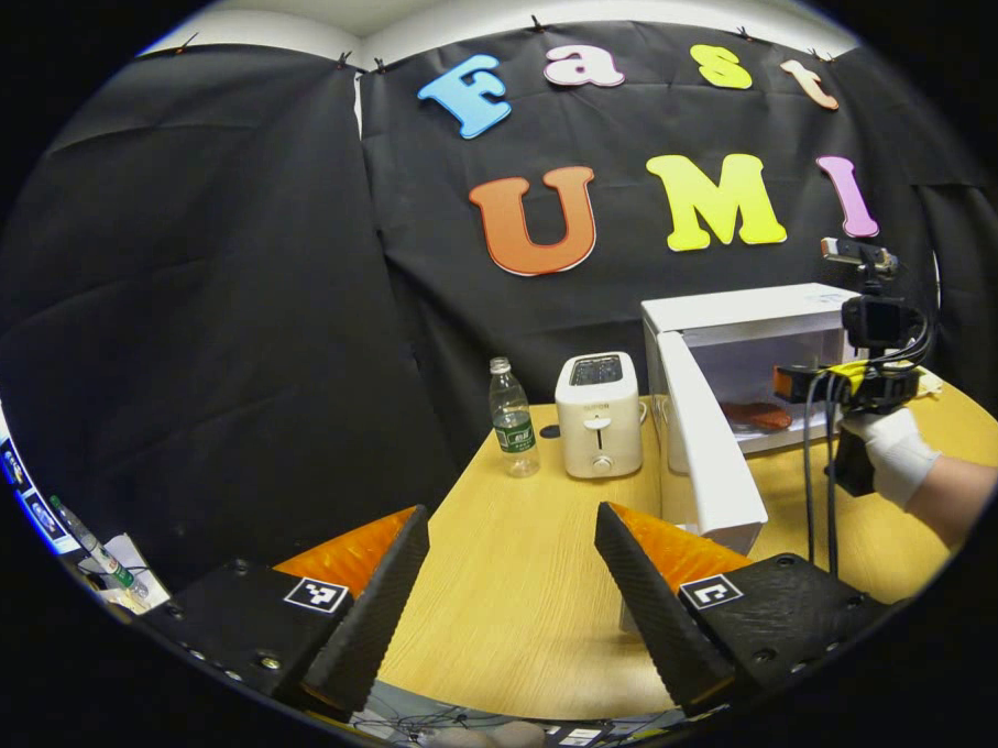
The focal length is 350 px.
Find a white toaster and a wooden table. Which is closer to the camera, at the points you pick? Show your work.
White toaster: at (599, 415), depth ≈ 45.9 cm
Wooden table: at (523, 616), depth ≈ 25.9 cm
Comparison: 25.9 < 45.9
Answer: wooden table
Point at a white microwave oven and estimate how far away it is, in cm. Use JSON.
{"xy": [752, 310], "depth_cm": 41.3}
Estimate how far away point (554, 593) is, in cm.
28.6
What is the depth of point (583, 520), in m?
0.401
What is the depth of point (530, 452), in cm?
52.7
